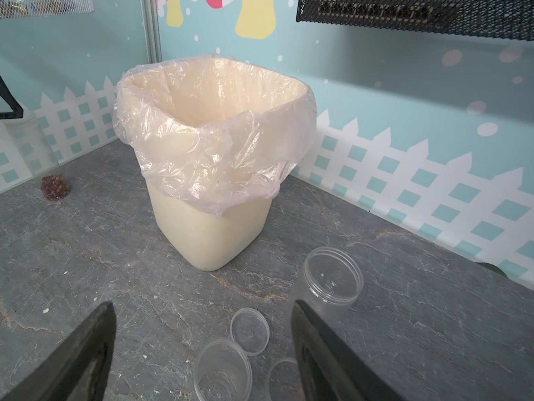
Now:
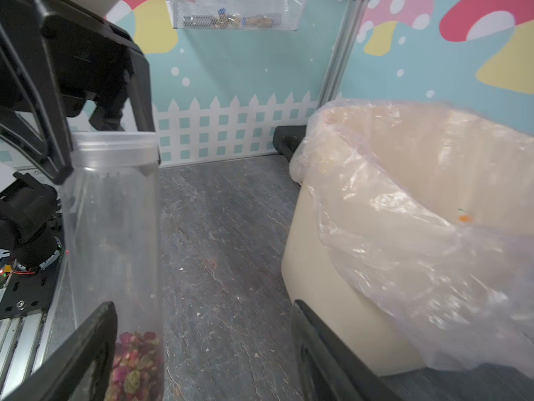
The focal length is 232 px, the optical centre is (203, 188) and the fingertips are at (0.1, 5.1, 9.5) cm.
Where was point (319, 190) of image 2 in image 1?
[134, 141]
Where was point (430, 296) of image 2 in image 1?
[196, 176]
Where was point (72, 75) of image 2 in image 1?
out of view
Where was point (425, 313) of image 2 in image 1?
[196, 187]
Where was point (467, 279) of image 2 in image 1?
[206, 155]
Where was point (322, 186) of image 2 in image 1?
[135, 137]
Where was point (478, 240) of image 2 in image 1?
[205, 131]
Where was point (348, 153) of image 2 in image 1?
[140, 105]
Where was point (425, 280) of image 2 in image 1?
[192, 168]
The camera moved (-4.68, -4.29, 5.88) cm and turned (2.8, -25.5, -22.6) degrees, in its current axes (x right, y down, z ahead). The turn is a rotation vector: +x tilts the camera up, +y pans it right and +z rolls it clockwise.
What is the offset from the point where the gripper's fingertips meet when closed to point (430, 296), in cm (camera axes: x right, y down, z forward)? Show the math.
Match in image 1: (196, 176)
Lens distortion: small
With the camera's turn undone = (196, 176) rotated by (-2.8, 25.5, 22.6) degrees = (306, 206)
Disparity in x = 306 - 430 = -124 px
Pixels from centre = 306 - 203 = 103 px
Depth = (focal length * move right - pixels from centre * move ahead) / disparity = (232 * (-4.68) - 103 * 5.88) / (-124) = (-1085.76 - 605.64) / (-124) = -1691.4 / (-124) = 13.6 cm
Right of the camera ~ 13.3 cm
Down from the camera ~ 6.0 cm
From the fingertips = (right, down, depth) - fingertips = (13.3, 6.0, 13.6) - (0.1, 5.1, 9.5) = (13.2, 0.9, 4.1) cm
Would the fingertips close on that exact spot? no
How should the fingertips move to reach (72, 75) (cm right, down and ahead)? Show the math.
Match in image 1: out of view, so can't triangulate
Estimated depth ~ 15.7 cm
Right of the camera ~ -8.9 cm
Down from the camera ~ -7.1 cm
From the fingertips = (right, down, depth) - fingertips = (-8.9, -7.1, 15.7) - (0.1, 5.1, 9.5) = (-9.0, -12.2, 6.2) cm
Would the fingertips close on that exact spot? no
